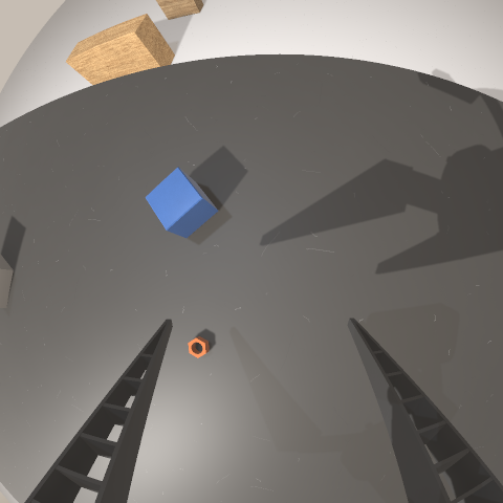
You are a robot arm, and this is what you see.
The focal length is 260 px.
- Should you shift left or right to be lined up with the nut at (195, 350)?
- I'm going with left.
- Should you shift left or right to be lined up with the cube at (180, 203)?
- I'm going with left.
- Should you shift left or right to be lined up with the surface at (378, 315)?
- I'm going with right.
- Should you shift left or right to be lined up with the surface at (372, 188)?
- I'm going with right.
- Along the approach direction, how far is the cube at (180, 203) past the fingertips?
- 56 millimetres or so.
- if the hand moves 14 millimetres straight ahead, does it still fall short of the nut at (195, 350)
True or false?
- true
